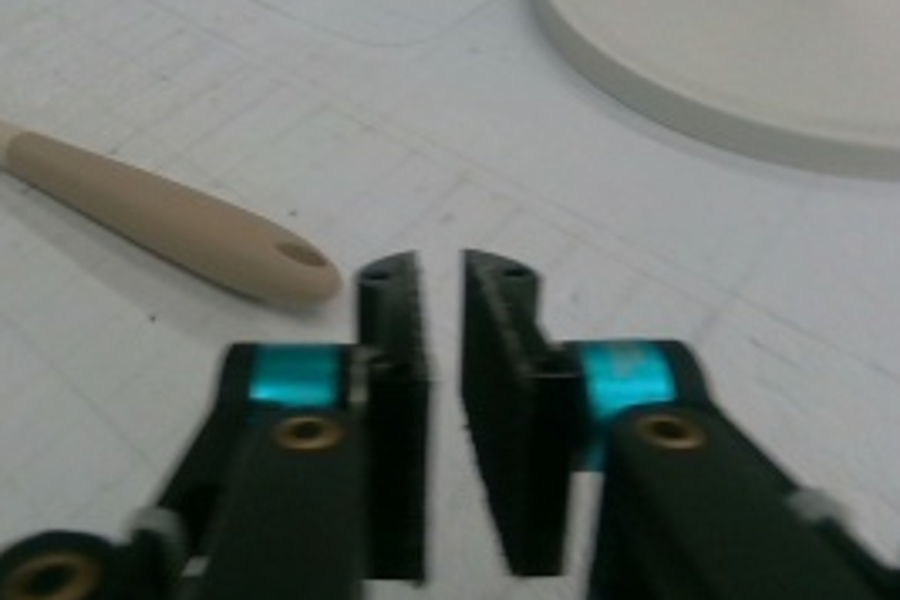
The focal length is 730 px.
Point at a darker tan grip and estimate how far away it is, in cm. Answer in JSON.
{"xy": [203, 230], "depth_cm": 18.9}
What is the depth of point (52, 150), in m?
0.219
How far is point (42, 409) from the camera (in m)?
0.174
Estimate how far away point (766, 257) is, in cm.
19.1
